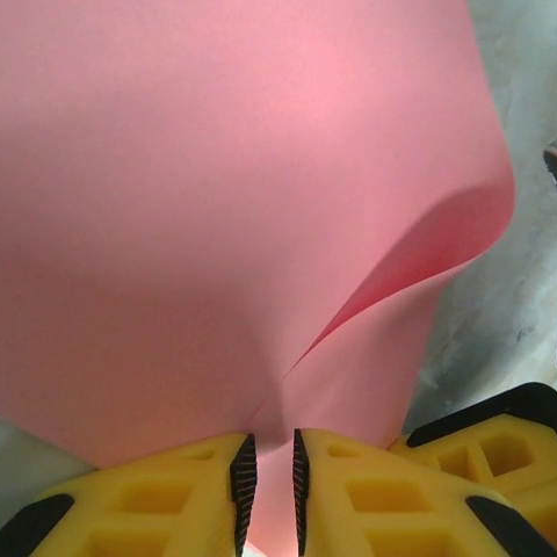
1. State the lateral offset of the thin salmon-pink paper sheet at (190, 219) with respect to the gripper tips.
1.2cm left
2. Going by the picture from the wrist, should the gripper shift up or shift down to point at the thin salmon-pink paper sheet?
up
